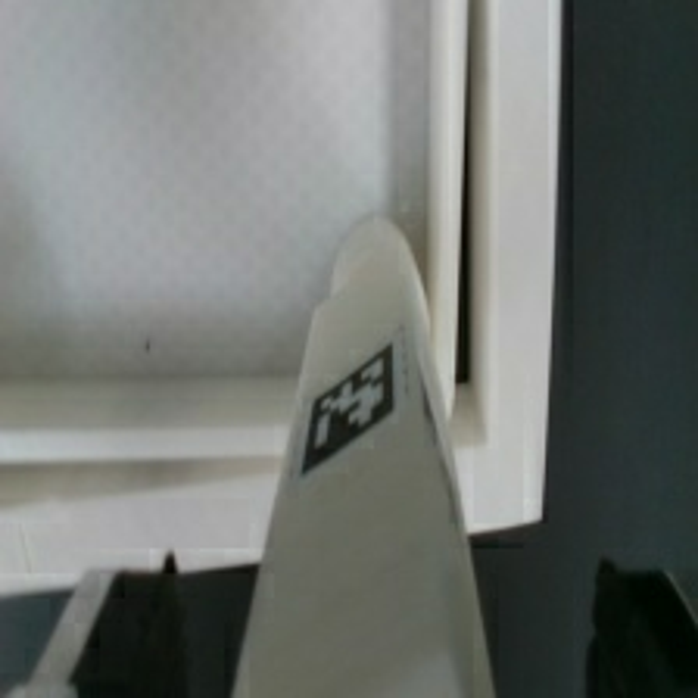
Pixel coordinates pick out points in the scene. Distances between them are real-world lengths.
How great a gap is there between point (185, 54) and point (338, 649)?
14.3 cm

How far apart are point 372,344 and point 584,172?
11.9 centimetres

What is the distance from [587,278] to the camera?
19.5cm

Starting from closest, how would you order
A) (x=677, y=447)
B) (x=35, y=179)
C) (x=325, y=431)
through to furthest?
(x=325, y=431) → (x=35, y=179) → (x=677, y=447)

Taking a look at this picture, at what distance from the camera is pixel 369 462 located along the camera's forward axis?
93mm

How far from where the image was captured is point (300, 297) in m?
0.19

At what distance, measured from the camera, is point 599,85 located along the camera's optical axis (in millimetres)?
179

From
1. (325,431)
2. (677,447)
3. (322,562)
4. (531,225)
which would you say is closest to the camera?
(322,562)

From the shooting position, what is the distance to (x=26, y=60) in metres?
0.17

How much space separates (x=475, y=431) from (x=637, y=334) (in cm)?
7.6

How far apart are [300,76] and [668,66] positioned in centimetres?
13.3

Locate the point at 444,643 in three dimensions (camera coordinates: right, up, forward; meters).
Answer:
(0.011, -0.021, 0.063)

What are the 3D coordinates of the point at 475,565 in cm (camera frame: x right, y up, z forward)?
(5.5, -5.6, 22.3)

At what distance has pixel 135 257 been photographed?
0.611ft

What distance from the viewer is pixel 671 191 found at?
0.617 feet

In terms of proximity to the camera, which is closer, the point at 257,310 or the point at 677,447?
the point at 257,310

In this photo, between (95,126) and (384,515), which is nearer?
(384,515)

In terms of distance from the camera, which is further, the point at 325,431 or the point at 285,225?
the point at 285,225

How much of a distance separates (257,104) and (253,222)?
24 millimetres

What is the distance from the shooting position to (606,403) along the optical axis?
0.677 ft

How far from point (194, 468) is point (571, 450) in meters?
0.15

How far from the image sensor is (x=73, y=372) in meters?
0.20

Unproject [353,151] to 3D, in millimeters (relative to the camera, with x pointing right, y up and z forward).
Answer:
(0, 40, 180)
